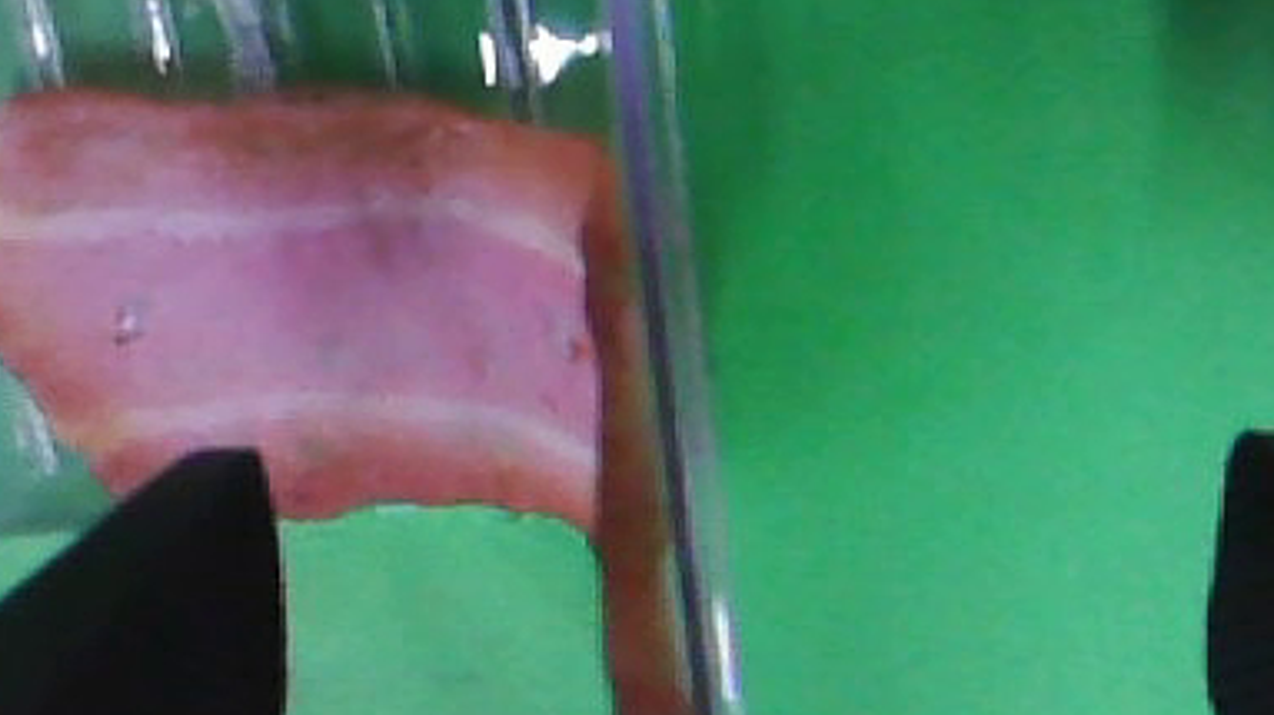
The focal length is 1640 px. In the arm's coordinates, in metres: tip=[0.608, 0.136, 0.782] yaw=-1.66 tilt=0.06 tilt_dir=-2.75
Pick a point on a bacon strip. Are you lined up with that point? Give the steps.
Bacon strip: at (367, 290)
Where the gripper would land: (722, 247)
Error right in the picture ≈ -0.034 m
Error up in the picture ≈ -0.002 m
Picture right, in the arm's axes = (cos(yaw), sin(yaw)) = (cos(-1.66), sin(-1.66)) = (-0.089, -0.996)
Picture up, in the arm's axes = (-sin(yaw), cos(yaw)) = (0.996, -0.089)
Move = error right * picture right + error up * picture up = -0.034 * (-0.089, -0.996) + (-0.002) * (0.996, -0.089) = (0.001, 0.034) m
New position = tip + move = (0.608, 0.136) + (0.001, 0.034) = (0.609, 0.170) m
Distance to move = sqrt(0.001^2 + 0.034^2) = 0.034 m
Lined up (within 0.02 m)? 0.034 >= 0.02, so no
